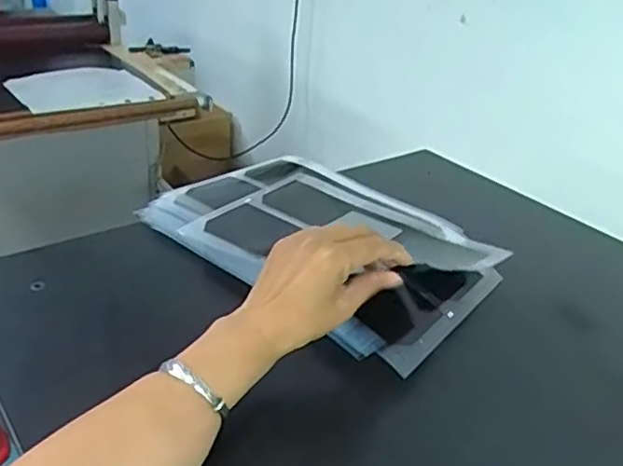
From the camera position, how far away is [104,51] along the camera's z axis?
1.406m

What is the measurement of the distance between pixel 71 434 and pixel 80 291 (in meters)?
0.239

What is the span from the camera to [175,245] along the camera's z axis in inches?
25.05

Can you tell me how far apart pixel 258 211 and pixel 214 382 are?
296 mm

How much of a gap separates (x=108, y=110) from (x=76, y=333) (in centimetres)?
65.7

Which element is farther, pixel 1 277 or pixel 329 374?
pixel 1 277

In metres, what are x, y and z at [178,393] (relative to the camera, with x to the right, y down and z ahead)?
(-0.084, 0.102, 0.390)

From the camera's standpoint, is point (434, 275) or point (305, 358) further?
point (434, 275)

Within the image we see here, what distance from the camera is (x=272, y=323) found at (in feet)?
1.438

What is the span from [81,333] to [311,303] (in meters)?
0.253

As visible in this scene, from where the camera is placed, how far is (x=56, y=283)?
0.566 metres

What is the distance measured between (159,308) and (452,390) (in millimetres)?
293

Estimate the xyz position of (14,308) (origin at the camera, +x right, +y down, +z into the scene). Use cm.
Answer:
(-26.2, 6.7, 54.1)

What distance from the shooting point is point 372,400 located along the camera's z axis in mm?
498

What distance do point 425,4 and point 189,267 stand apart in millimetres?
1080

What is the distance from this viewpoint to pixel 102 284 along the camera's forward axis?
58.8 cm

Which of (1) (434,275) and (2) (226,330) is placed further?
(1) (434,275)

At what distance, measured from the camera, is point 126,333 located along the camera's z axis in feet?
1.955

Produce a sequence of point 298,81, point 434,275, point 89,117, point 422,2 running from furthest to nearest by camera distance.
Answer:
point 298,81 > point 422,2 > point 89,117 > point 434,275

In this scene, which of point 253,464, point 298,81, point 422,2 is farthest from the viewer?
point 298,81

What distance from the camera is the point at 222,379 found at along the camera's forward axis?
0.422m

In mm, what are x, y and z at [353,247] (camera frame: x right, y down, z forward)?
(31, 11, 451)

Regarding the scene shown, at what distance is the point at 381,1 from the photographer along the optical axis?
1471 mm
